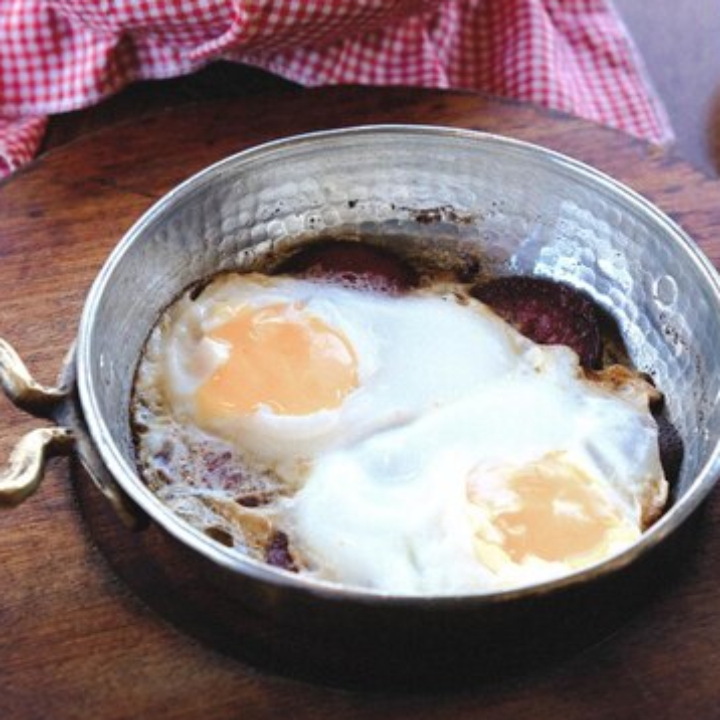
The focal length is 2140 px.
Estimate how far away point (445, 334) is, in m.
0.568
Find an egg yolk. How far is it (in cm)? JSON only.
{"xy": [544, 513], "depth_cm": 52.0}
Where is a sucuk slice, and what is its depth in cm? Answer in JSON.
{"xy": [352, 266], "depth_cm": 58.4}
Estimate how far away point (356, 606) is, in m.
0.466
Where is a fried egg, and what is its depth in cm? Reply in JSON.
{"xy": [411, 431], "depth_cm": 54.3}
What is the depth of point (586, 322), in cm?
57.2
